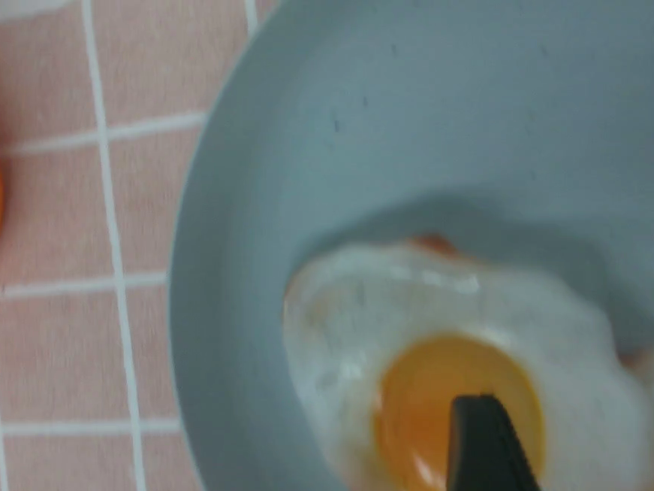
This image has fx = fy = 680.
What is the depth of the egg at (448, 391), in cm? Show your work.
Physical size ~ 8.2 cm
Endpoints: (295, 391), (643, 391)
Size in the image = 643 - 295 = 348 px
Depth = focal length * physical size / size in the image = 680 * 8.2 / 348 = 16.0 cm
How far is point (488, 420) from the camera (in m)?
0.102
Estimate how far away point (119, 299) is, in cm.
20.1
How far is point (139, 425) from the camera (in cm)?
20.1
